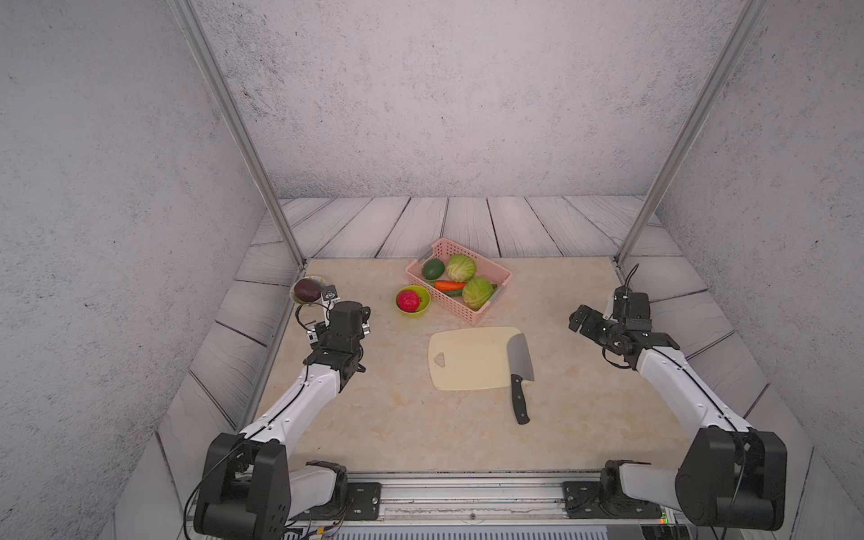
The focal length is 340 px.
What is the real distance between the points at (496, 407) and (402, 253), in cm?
63.7
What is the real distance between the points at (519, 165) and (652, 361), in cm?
65.2
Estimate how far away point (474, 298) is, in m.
1.035
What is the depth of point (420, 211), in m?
1.115
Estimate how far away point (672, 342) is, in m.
0.598
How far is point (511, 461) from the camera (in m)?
0.807
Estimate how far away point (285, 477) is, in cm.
43.2
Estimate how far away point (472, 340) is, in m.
1.015
